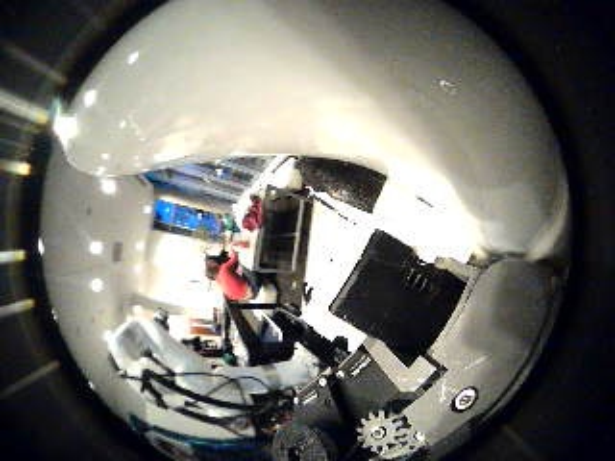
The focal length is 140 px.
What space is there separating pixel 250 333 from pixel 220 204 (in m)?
5.608

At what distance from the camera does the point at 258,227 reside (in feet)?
4.841

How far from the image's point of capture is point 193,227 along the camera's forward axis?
15.882 ft

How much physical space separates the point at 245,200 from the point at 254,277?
1.074 metres

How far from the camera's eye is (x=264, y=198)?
150.3 centimetres

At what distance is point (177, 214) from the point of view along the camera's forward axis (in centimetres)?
452.8

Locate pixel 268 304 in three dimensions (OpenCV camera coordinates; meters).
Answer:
(-0.357, 0.721, 1.244)

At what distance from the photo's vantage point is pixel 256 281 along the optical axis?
6.400ft

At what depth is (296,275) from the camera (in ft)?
5.533

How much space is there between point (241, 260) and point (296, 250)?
77.9 centimetres

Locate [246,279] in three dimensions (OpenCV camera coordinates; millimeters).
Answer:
(-837, 734, 1905)

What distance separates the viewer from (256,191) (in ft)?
5.734

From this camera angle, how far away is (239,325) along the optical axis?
0.741 meters

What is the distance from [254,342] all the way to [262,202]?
1266mm

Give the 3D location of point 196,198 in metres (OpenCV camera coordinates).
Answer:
(-4.168, -1.104, 4.684)

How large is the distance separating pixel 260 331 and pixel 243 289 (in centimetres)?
90.3

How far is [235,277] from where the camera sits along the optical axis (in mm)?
1715
